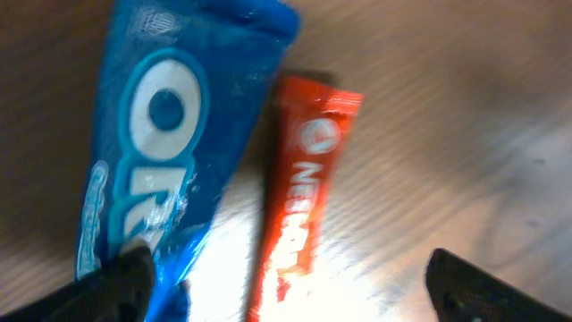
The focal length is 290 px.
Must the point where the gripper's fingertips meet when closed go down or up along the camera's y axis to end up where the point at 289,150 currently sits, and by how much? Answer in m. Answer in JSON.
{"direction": "up", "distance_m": 0.038}

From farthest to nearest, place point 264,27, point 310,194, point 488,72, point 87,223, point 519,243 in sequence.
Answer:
point 519,243, point 488,72, point 310,194, point 264,27, point 87,223

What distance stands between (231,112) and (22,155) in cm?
7.4

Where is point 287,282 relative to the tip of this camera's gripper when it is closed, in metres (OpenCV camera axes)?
(0.000, 0.020, 0.033)

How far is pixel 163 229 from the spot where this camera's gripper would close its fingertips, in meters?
0.04

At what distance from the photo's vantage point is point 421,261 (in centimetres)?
16.3

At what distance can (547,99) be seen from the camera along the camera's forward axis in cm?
17.5

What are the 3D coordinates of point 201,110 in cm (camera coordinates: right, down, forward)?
(-2.9, -1.7, 9.8)

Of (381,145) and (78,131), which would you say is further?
(381,145)

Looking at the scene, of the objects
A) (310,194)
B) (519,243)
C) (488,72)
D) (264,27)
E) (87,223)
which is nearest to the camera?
(87,223)

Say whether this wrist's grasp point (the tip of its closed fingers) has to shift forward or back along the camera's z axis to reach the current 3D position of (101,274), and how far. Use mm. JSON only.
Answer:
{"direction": "back", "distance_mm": 22}

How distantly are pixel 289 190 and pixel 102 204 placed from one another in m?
0.07

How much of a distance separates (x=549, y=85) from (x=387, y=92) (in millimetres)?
115

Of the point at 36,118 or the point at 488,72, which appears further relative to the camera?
the point at 488,72

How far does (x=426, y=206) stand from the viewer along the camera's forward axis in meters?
0.16

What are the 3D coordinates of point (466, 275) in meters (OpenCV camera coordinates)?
(0.045, 0.029, 0.073)

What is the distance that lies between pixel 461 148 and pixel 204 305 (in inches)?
6.10

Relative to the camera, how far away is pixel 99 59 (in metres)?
0.10

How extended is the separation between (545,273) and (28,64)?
0.31 meters

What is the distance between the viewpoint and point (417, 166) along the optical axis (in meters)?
0.15

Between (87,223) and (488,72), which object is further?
(488,72)

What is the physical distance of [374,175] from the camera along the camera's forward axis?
0.477ft

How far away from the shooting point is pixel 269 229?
0.414 feet

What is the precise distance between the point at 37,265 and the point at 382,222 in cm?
14.9

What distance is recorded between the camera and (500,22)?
15.5 centimetres

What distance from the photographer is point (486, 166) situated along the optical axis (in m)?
0.17

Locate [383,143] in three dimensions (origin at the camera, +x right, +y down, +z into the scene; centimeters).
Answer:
(4.7, -0.9, 14.4)
